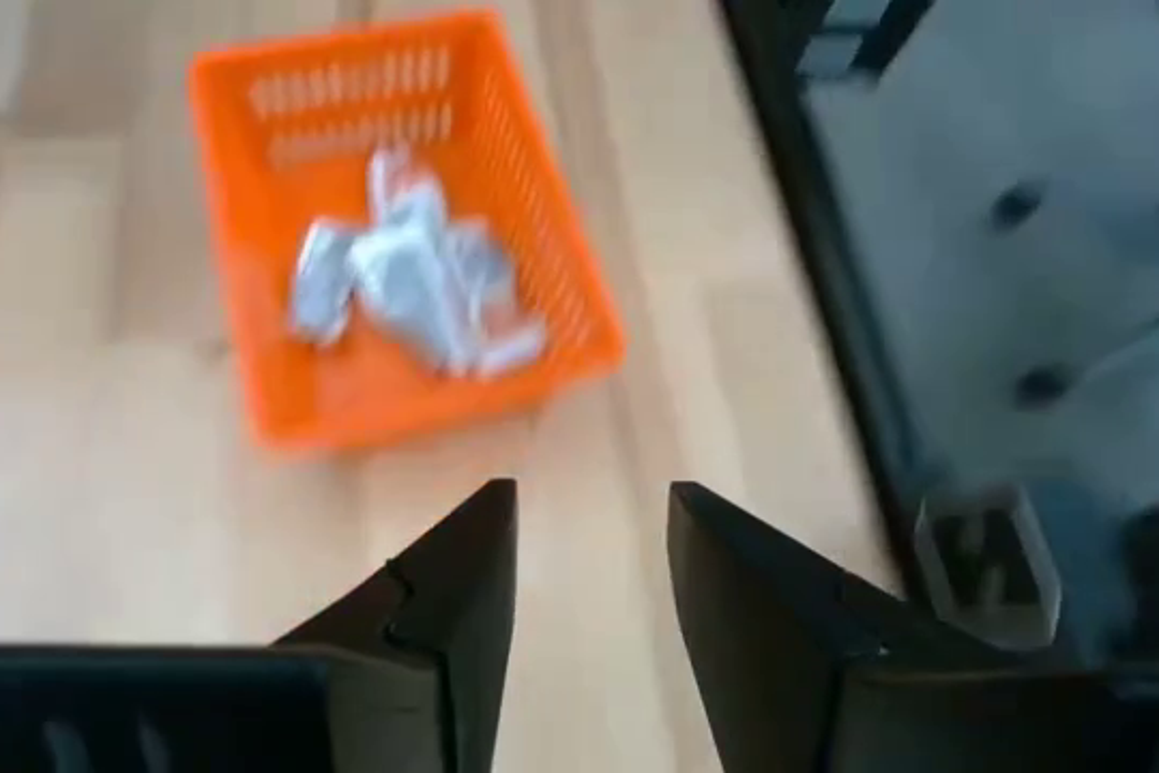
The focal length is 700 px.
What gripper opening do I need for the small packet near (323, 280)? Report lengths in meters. roughly 0.022 meters
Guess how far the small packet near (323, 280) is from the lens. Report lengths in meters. roughly 0.264 meters
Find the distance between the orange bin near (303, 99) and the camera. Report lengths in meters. roughly 0.264 meters
